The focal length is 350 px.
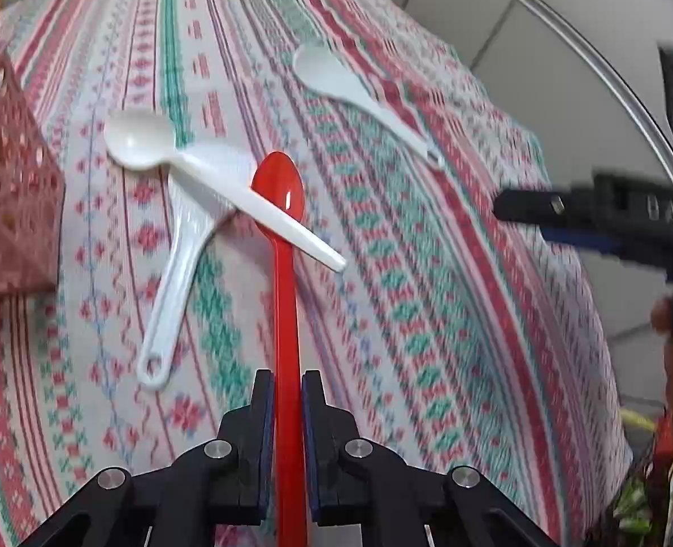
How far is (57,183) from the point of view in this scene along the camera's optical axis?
13.9cm

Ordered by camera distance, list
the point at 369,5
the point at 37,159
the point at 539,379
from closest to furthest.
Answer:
the point at 37,159 < the point at 539,379 < the point at 369,5

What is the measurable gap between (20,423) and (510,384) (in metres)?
0.27

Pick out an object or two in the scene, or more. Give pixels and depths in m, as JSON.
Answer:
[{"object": "patterned tablecloth", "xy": [413, 274], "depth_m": 0.191}, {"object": "red spoon", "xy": [285, 274], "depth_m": 0.139}, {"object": "white spoon", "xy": [210, 183], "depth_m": 0.158}, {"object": "white rice paddle", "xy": [182, 274], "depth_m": 0.150}]

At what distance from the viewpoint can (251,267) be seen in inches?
6.46

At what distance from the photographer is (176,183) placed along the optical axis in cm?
16.0

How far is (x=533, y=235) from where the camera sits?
0.24 meters

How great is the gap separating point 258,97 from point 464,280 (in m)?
0.18

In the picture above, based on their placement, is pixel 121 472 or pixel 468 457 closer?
pixel 121 472

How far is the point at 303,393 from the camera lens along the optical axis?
104 millimetres

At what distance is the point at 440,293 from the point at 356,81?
172mm

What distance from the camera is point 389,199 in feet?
0.68

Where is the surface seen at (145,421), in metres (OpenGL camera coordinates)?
(-0.080, -0.063, -0.122)

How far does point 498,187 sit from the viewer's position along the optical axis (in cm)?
24.7

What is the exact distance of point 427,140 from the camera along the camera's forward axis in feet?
0.79

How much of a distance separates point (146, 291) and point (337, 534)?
0.14 metres

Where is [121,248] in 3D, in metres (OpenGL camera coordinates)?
(-0.105, 0.014, -0.147)

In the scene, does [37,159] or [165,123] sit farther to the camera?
[165,123]
